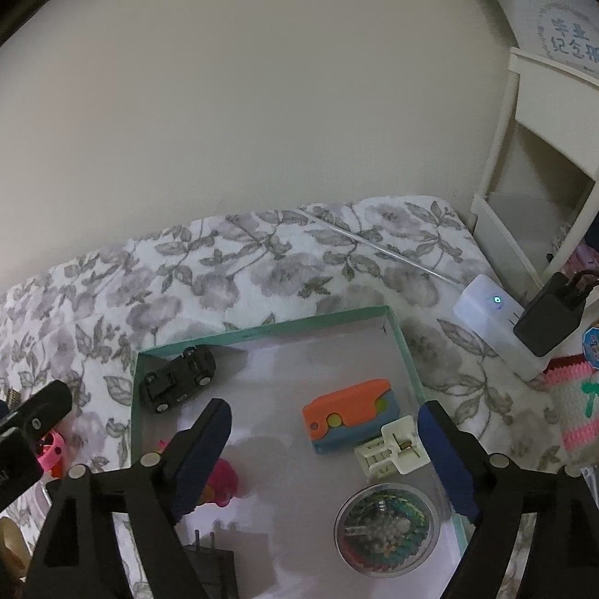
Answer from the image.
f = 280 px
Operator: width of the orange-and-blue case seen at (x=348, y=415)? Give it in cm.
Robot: 4.2 centimeters
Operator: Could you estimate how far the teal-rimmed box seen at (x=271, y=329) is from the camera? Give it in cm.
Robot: 23.0 centimeters
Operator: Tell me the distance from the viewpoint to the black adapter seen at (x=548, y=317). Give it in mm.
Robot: 175 millimeters
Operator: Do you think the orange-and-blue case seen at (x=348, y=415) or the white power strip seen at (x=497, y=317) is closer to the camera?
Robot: The orange-and-blue case
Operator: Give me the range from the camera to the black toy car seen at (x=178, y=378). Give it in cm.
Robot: 20.5 centimeters
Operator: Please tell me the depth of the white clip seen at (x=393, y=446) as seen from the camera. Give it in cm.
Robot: 16.0 centimeters
